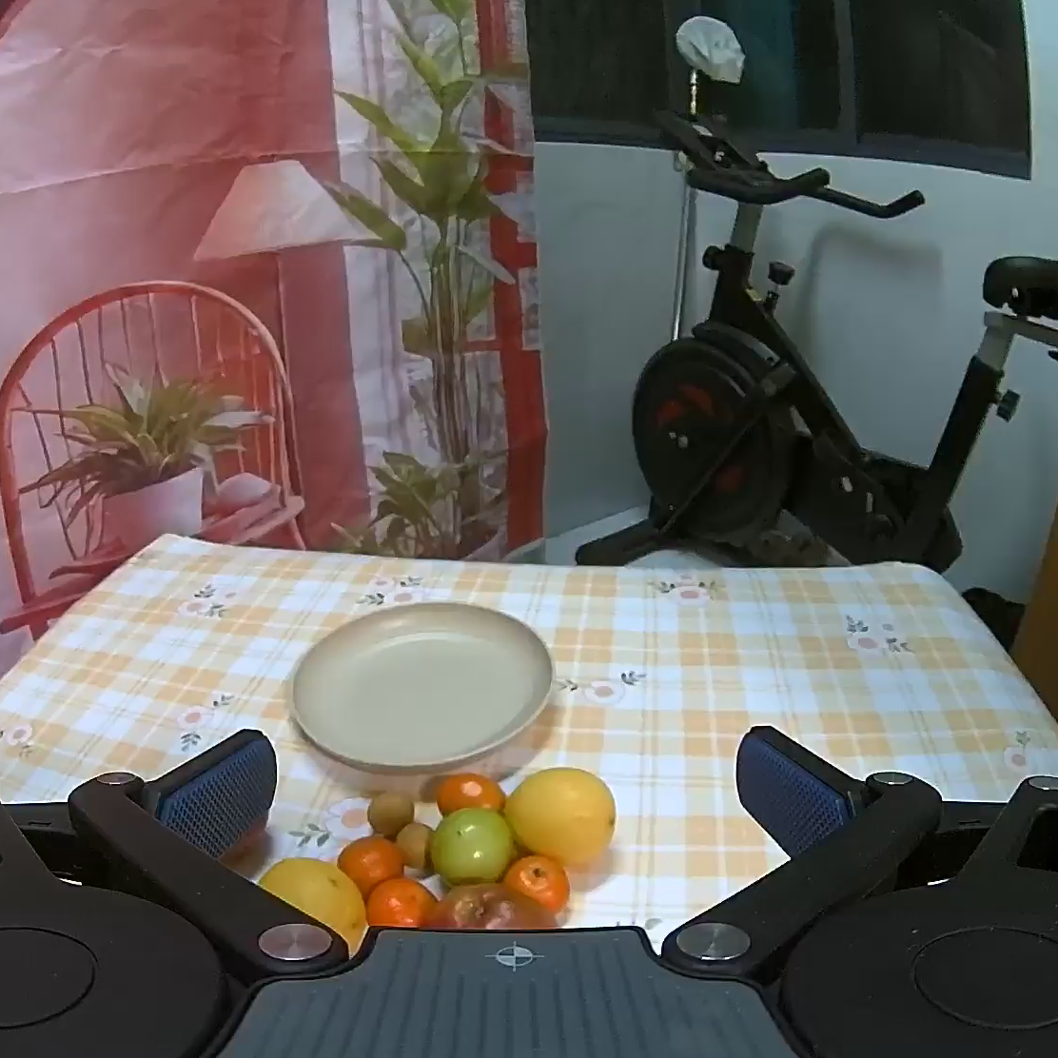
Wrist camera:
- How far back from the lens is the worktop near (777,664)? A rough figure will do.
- 55 centimetres.
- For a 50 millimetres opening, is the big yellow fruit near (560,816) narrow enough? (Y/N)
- N.
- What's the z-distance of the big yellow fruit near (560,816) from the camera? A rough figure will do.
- 37 centimetres.
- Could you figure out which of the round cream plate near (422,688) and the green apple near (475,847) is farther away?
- The round cream plate.
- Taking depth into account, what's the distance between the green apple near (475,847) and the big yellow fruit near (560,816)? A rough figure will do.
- 5 centimetres.
